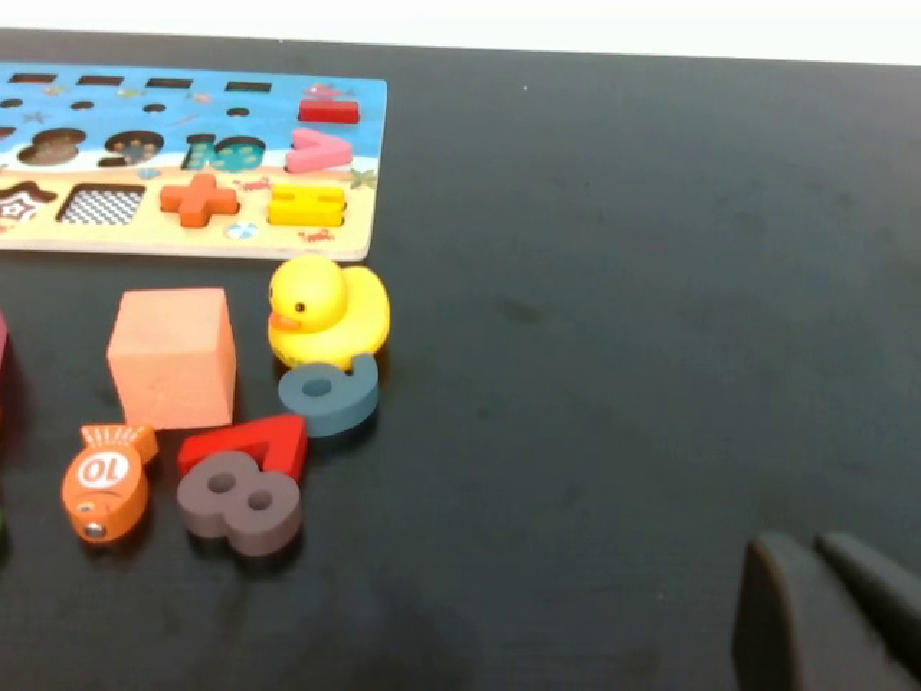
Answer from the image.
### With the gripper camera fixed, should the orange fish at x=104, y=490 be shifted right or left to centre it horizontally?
Right

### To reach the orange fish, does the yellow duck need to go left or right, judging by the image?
Left

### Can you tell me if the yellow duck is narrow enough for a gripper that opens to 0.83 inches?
No

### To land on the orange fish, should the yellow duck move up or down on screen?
Down

